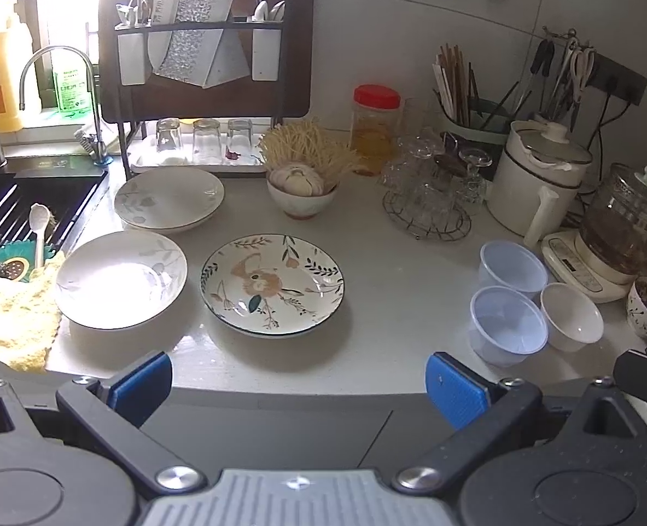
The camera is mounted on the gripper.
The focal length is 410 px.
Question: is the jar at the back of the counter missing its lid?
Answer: no, it has a red lid on.

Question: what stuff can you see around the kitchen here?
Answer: there are plates, bowls, glasses, a red-lidded jar, a white electric pot, a glass kettle, chopsticks, scissors, a faucet and a yellow cloth.

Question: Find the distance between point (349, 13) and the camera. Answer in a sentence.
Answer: The camera sees point (349, 13) at a depth of 68.2 centimeters.

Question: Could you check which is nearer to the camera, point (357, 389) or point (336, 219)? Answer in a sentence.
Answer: Depth-wise, of point (357, 389) and point (336, 219), the nearer is point (357, 389).

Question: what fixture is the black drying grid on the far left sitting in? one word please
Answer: sink

